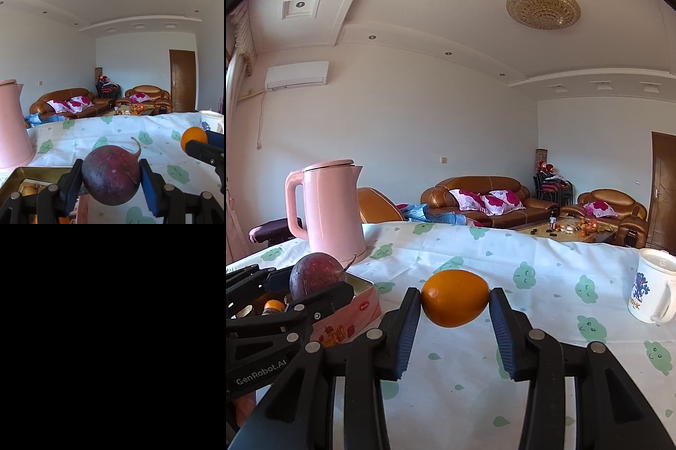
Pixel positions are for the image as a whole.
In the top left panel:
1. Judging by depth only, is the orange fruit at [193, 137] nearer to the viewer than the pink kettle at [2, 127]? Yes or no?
Yes.
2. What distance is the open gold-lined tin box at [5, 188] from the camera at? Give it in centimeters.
14.4 centimeters.
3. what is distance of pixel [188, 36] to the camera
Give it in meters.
3.371 meters.
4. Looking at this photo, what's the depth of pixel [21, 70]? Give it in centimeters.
211.5 centimeters.
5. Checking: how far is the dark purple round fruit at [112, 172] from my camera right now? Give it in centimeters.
8.2 centimeters.
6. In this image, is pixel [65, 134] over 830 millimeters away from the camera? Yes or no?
No.
